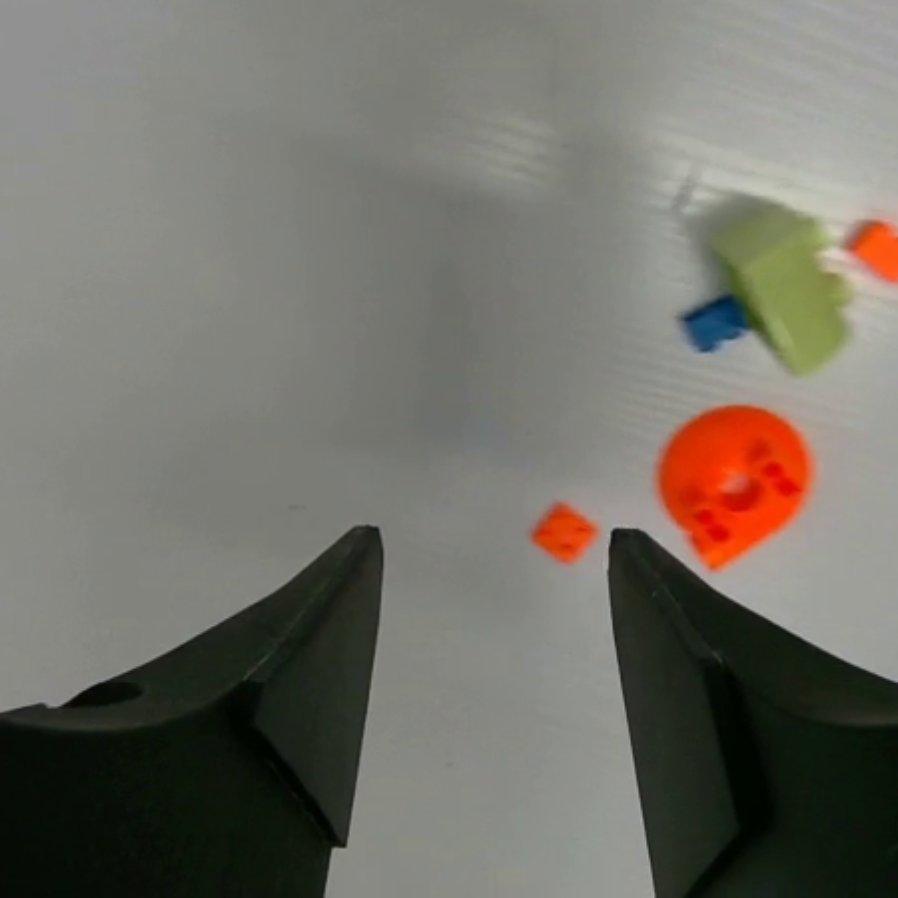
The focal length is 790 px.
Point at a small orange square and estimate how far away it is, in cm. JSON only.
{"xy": [563, 529], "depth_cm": 25.6}
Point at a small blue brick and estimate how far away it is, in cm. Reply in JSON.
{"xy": [715, 320], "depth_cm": 22.3}
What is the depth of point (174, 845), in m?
0.058
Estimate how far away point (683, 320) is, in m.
0.229
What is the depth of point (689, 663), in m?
0.085
